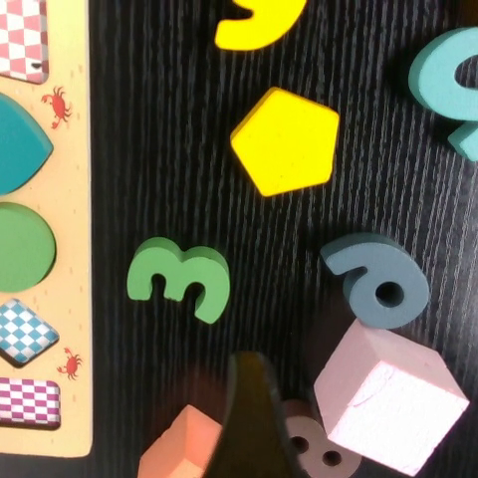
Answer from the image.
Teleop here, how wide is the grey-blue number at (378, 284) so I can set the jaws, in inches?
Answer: 1.0 inches
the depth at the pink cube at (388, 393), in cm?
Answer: 20.1 centimetres
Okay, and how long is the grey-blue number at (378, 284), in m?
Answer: 0.036 metres
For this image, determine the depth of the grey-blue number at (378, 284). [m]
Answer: 0.211 metres
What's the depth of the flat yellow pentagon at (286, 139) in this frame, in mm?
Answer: 198 millimetres
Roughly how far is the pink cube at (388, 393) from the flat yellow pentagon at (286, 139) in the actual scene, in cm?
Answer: 9.0 centimetres
